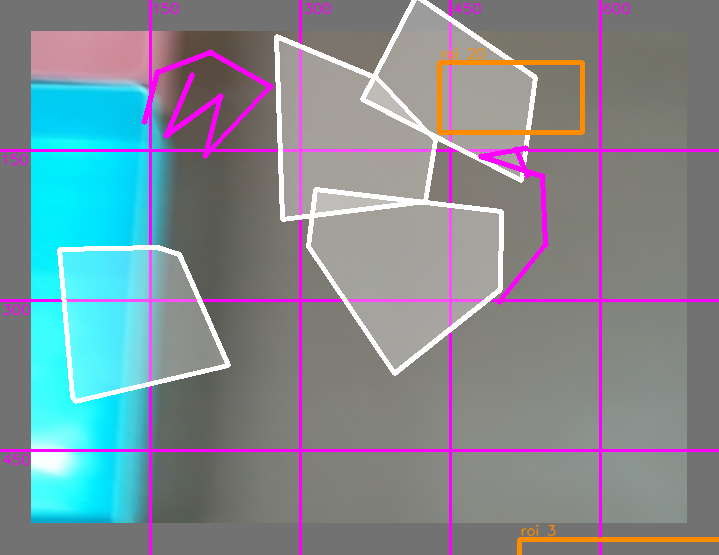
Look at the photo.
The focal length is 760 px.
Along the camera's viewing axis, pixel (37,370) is 579 mm out.
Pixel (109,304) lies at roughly 587 mm from the camera.
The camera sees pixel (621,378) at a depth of 599 mm.
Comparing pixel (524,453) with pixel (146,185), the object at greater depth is pixel (524,453).
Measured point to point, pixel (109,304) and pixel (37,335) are 60 mm apart.
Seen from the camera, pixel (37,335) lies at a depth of 582 mm.
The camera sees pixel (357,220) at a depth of 602 mm.
